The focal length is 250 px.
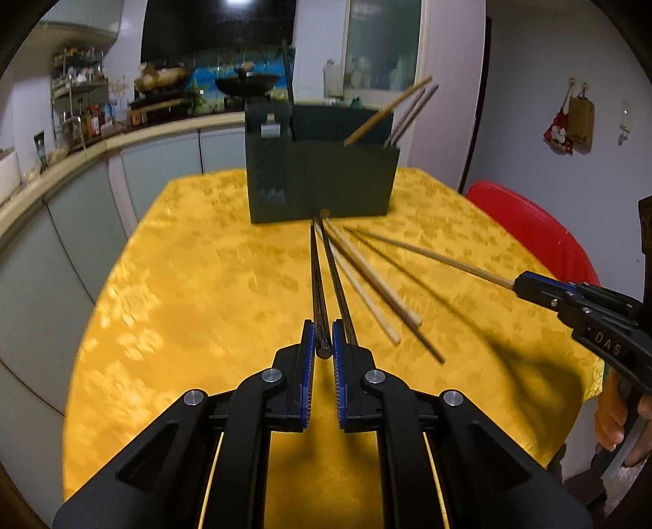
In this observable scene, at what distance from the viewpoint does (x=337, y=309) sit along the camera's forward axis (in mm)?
227

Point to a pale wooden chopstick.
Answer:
(428, 254)

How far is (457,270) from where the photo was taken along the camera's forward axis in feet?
0.95

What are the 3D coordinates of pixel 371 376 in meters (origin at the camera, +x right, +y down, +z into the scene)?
(0.016, 0.036, 0.075)

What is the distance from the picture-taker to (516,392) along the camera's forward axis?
0.16 meters

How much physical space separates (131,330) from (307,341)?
0.20 metres

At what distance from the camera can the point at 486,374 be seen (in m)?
0.17

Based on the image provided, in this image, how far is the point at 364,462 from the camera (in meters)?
0.12

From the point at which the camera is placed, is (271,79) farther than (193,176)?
Yes

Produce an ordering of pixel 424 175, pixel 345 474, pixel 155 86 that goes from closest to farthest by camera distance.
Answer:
pixel 345 474 < pixel 424 175 < pixel 155 86

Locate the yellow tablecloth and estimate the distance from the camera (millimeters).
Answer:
[183,285], 237 millimeters

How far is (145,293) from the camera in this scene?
0.22 meters

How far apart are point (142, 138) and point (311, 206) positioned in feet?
2.92

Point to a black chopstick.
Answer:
(319, 285)

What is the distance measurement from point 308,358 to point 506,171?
2334 millimetres

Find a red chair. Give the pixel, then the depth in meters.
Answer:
(530,228), 0.630 meters

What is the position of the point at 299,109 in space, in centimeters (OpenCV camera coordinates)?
(-3.2, -20.9, 28.3)

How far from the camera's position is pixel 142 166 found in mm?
770

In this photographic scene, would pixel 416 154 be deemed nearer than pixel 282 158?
No

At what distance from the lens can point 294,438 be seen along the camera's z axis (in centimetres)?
13.6

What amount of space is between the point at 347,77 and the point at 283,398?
1.60m

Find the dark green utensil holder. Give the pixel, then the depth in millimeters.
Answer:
(322, 179), 317 millimeters
